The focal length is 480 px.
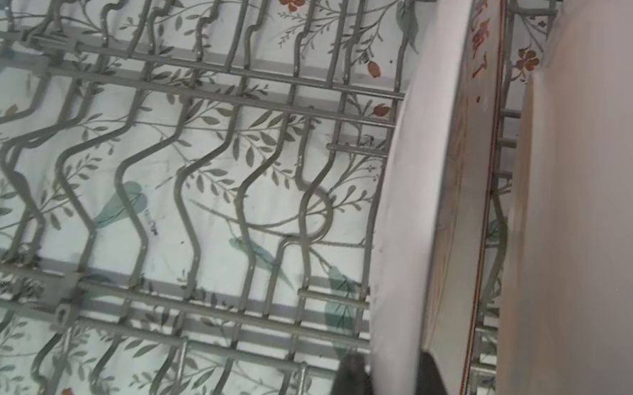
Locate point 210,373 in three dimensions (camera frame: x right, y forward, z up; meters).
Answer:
(-0.048, 0.257, -0.076)

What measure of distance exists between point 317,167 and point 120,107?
0.117 m

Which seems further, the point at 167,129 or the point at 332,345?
the point at 167,129

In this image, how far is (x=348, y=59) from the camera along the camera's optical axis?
0.867 ft

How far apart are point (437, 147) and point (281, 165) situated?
195 millimetres

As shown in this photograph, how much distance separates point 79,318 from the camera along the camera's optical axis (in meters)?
0.272

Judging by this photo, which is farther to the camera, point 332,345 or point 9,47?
point 9,47

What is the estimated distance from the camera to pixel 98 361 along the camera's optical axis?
26.8 cm

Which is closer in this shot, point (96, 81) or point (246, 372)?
point (246, 372)

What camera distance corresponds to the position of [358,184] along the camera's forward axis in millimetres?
255

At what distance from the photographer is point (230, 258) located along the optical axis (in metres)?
0.263

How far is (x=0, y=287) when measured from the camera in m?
0.283

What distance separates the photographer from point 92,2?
299 millimetres

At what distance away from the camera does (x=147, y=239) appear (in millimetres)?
272

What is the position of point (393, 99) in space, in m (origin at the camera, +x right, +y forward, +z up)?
(0.043, 0.256, 0.051)

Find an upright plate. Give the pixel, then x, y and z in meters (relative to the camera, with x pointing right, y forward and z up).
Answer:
[408,203], at (0.014, 0.074, -0.001)

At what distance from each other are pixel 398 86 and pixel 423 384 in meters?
0.194

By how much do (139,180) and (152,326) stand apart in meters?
0.070
